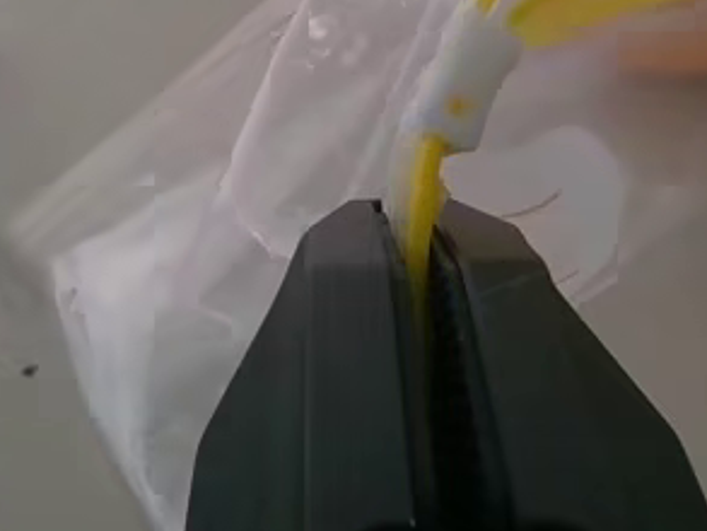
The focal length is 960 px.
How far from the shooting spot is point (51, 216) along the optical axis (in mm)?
296

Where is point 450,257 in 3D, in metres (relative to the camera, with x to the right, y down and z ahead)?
(0.008, -0.001, 0.082)

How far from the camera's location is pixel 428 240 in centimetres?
8.6

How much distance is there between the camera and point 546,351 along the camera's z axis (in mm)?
73

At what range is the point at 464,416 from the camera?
7.1 centimetres

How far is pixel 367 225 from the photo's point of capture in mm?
87

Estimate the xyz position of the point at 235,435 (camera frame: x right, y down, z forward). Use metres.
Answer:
(-0.008, 0.012, 0.069)

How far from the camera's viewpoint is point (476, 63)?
0.087 meters

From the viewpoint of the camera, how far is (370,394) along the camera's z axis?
6.8 cm

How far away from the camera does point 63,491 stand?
0.702 ft

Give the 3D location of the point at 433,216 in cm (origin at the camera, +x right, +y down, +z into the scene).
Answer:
(0.7, -0.5, 8.7)

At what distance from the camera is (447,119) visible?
88 millimetres
